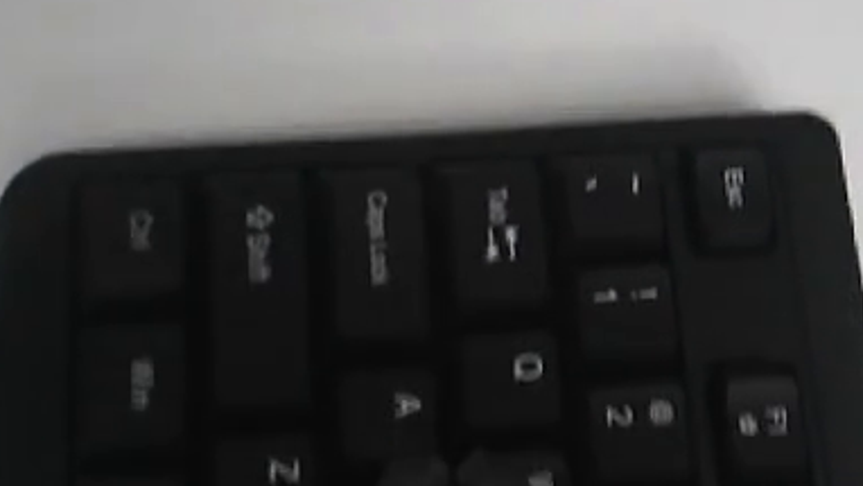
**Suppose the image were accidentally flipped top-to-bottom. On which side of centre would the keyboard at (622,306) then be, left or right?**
right

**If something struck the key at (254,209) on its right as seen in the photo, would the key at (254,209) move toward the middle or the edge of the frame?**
the edge

